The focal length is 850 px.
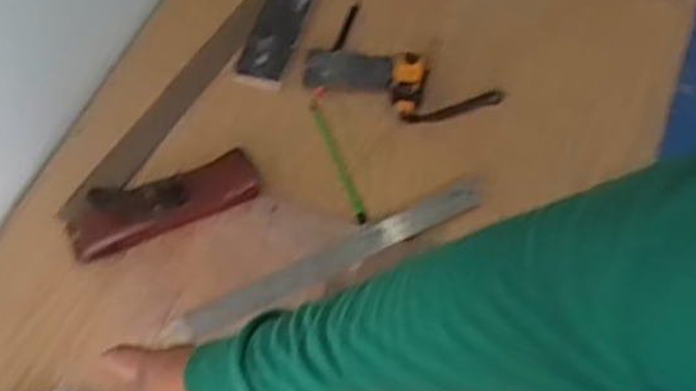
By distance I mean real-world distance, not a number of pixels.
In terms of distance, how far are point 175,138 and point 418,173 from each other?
10.70 inches

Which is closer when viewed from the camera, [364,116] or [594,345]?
[594,345]

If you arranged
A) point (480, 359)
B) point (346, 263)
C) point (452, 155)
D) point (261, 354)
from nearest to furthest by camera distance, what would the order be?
point (480, 359) → point (261, 354) → point (346, 263) → point (452, 155)

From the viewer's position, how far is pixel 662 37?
37.50 inches

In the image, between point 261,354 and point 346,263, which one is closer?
point 261,354

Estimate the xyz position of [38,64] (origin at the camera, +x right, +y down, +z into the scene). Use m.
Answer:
(-0.332, -0.140, 0.902)

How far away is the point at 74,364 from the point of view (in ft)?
2.689

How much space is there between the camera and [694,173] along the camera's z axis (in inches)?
12.16

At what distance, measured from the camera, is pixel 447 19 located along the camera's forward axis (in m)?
0.996

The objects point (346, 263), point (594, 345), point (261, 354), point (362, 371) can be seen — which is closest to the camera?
point (594, 345)

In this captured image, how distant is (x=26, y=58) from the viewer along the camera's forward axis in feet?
2.937

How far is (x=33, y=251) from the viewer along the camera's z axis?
0.890m

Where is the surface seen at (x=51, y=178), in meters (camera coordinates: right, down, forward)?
(-0.321, -0.019, 0.915)

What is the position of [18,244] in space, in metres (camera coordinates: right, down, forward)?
(-0.347, 0.052, 0.892)

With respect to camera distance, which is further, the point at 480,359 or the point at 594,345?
the point at 480,359

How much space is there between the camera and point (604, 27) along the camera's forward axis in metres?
0.974

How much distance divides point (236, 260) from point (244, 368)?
0.334 meters

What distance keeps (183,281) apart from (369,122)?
26.1 centimetres

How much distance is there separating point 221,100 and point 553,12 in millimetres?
399

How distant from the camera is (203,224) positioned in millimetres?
862

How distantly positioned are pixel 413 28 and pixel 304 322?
61.8cm

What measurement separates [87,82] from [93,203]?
0.188 m

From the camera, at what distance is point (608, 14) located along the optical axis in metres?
0.976
